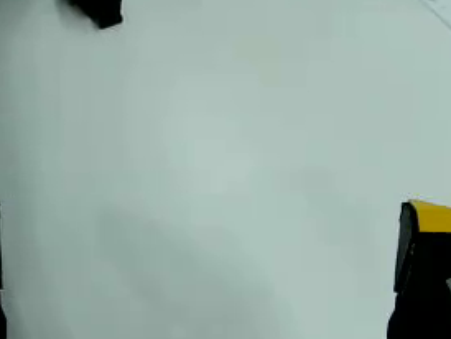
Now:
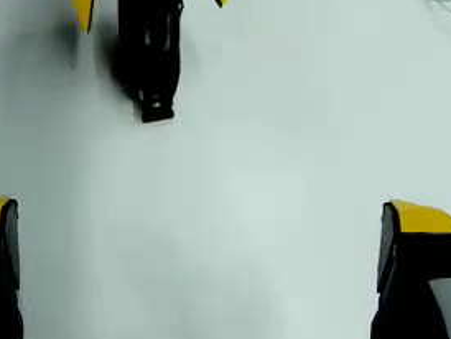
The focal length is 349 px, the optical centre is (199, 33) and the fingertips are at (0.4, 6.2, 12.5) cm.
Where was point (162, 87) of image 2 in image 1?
[110, 5]
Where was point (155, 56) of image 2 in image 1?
out of view
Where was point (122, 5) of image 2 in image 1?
out of view
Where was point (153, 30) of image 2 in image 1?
out of view
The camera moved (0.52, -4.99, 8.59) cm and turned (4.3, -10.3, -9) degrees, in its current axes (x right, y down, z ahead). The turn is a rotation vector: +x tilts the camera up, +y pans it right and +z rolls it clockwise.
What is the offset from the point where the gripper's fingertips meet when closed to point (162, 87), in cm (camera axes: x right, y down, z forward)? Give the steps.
Match in image 1: (110, 5)
Lens distortion: small
Without the rotation = (110, 5) rotated by (-4.3, 10.3, 9) degrees = (178, 23)
Shift in y = 23 − 87 = -64 px
Pixels from centre = 23 − 33 = -10 px
Depth = (focal length × move down − pixels from centre × move ahead) ÷ shift = (349 × (-4.99) − (-10) × 8.59) ÷ (-64) = (-1741.51 − (-85.9)) ÷ (-64) = -1655.61 ÷ (-64) = 25.9 cm
Right of the camera = (x − centre x) × depth ÷ focal length = (162 − 199) × 25.9 ÷ 349 = -2.7 cm
Down from the camera = (y − centre y) × depth ÷ focal length = (87 − 33) × 25.9 ÷ 349 = 4.0 cm
Offset = (right, down, depth) − fingertips = (-2.7, 4.0, 25.9) − (0.4, 6.2, 12.5) = (-3.1, -2.2, 13.4) cm
Would the fingertips close on that exact spot? no
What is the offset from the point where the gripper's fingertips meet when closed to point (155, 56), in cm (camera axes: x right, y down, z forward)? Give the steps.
Match in image 1: out of view, so can't triangulate
Depth by eye ≈ 25.1 cm
Right of the camera = (x − centre x) × depth ÷ focal length = (155 − 199) × 25.1 ÷ 349 = -3.2 cm
Down from the camera = (y − centre y) × depth ÷ focal length = (56 − 33) × 25.1 ÷ 349 = 1.7 cm
Offset = (right, down, depth) − fingertips = (-3.2, 1.7, 25.1) − (0.4, 6.2, 12.5) = (-3.6, -4.5, 12.6) cm
Would the fingertips close on that exact spot? no
